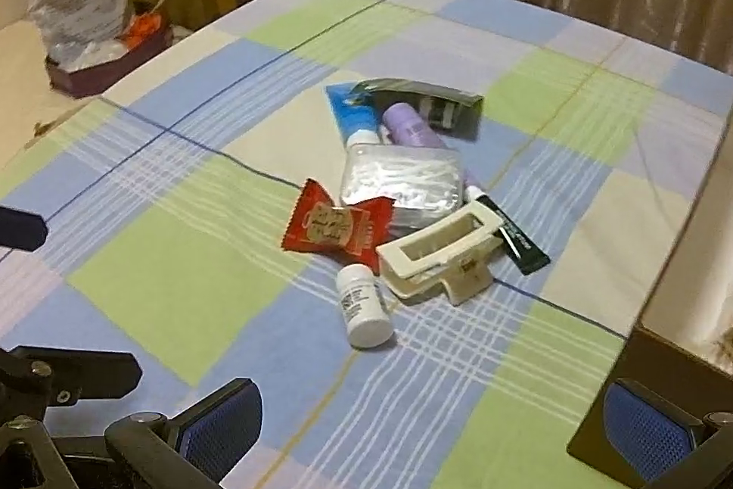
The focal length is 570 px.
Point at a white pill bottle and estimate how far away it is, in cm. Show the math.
Position in the image: (362, 305)
Opposite edges: (354, 263), (374, 349)
Span in pixels = sqrt((374 - 354)**2 + (349 - 263)**2) = 88 px
True span ~ 5.4 cm
Depth = focal length * true span / span in pixels = 570 * 5.4 / 88 = 35.0 cm
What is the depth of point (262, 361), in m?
0.322
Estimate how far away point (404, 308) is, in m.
0.356
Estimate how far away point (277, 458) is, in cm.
28.0
